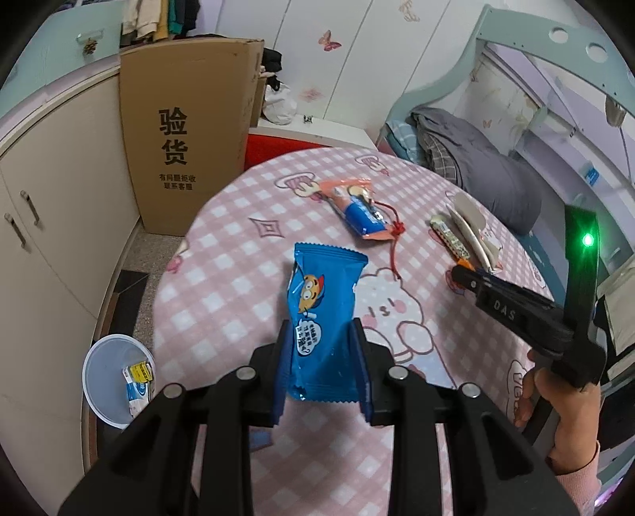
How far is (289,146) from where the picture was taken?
109.0 centimetres

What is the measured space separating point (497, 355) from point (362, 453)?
6.75 inches

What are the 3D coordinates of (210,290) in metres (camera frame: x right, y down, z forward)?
(-0.074, 0.017, 0.154)

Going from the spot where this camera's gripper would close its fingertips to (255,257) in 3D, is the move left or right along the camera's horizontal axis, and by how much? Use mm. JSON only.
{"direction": "left", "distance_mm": 48}

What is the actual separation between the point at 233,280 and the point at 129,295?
0.922 m

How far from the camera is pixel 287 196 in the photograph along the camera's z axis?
235 millimetres

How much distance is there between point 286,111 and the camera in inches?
41.12

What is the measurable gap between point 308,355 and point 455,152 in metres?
1.164

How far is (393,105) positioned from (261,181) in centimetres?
142.0

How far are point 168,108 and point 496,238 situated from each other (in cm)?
91.1

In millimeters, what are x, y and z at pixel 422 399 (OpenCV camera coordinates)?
(30, 40, 60)

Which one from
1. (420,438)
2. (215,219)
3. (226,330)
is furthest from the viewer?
(215,219)

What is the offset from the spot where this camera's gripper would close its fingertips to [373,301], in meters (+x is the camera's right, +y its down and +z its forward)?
(0.042, -0.006, 0.056)

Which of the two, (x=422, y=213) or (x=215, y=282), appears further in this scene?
(x=422, y=213)

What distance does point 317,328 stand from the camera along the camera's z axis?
0.409ft

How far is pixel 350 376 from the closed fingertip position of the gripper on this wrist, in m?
0.033

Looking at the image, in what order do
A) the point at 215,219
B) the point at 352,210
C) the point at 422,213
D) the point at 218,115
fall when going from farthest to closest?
the point at 218,115 → the point at 422,213 → the point at 352,210 → the point at 215,219

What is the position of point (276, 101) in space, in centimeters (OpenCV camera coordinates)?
(-20.8, -79.4, 98.0)

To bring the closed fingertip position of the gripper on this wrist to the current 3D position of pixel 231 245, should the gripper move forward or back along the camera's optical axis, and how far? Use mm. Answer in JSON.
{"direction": "forward", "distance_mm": 50}

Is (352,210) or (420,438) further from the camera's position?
(352,210)

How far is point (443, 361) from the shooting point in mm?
169

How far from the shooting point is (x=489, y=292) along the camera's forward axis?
0.506 feet

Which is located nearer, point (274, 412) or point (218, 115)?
point (274, 412)

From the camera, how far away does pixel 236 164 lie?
0.769 metres

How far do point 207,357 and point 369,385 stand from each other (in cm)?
10.1

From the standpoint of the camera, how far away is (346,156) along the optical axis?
1.067ft

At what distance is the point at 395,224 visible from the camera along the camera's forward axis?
0.820ft
